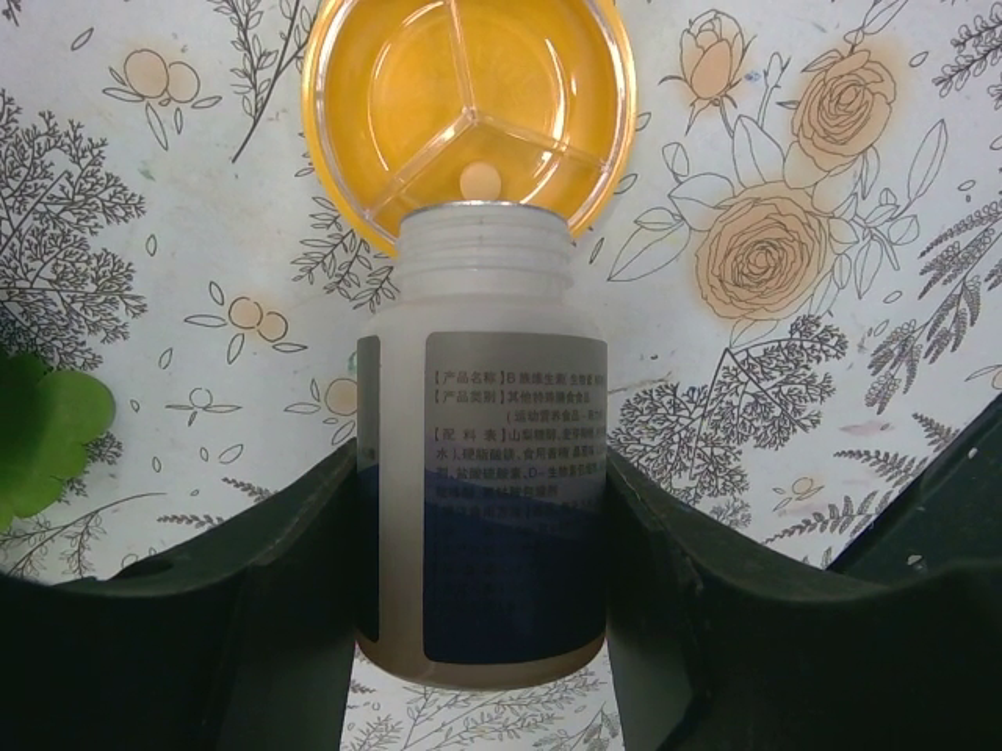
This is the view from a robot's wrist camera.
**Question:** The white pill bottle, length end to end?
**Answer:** 0.084 m

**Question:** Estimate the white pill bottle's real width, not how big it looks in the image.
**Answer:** 0.046 m

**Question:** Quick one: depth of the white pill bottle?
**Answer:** 0.102 m

